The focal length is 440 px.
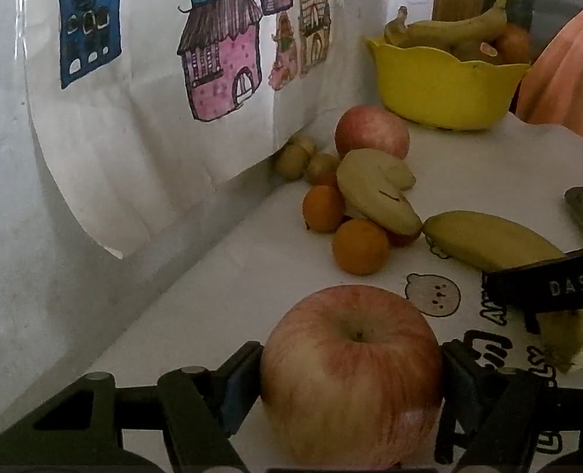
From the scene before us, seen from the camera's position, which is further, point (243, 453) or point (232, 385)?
point (243, 453)

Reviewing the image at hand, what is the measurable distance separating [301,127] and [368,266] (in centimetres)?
17.9

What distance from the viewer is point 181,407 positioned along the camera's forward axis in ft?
0.280

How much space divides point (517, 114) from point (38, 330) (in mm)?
882

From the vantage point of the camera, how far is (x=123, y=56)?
17.4cm

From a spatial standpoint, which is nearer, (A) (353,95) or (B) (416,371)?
(B) (416,371)

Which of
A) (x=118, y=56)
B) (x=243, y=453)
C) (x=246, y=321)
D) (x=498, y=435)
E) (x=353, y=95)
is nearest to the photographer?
(x=498, y=435)

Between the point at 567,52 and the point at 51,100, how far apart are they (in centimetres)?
86.7

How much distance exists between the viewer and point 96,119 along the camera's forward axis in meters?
0.167

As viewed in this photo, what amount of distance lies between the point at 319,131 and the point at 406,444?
0.341 metres

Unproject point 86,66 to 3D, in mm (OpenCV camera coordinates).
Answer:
(-86, -69, 157)

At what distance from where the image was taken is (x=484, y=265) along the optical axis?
0.238 m

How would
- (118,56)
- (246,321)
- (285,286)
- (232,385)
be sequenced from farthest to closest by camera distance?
(285,286) > (246,321) > (118,56) > (232,385)

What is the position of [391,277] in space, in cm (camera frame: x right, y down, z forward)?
(5.7, 2.4, 24.7)

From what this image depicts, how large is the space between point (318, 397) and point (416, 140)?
15.62 inches

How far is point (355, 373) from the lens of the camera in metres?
0.114

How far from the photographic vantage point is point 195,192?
22.5cm

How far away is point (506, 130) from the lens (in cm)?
51.8

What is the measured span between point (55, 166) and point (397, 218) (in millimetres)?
176

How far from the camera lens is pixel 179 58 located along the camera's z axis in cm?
20.8

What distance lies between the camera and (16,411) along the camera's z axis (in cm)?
15.1

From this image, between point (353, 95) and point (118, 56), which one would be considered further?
point (353, 95)

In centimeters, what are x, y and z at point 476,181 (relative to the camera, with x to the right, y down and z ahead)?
(16.7, -5.1, 37.2)
